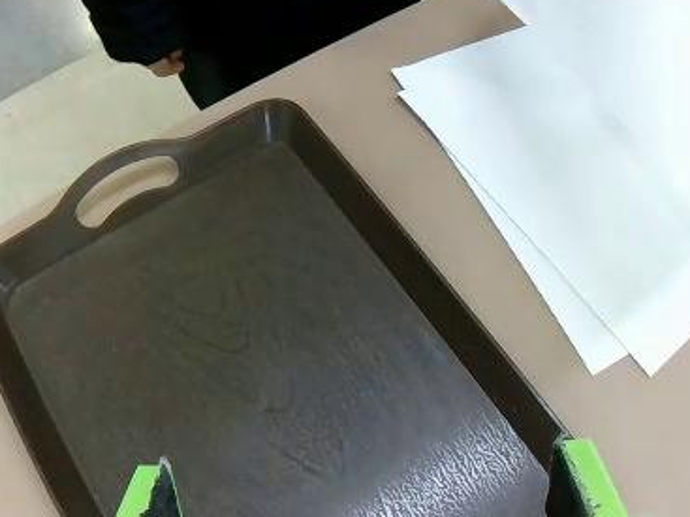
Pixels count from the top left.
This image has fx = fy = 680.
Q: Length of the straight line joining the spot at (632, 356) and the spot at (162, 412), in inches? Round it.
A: 13 inches
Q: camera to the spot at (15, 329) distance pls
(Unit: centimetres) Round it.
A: 45 centimetres
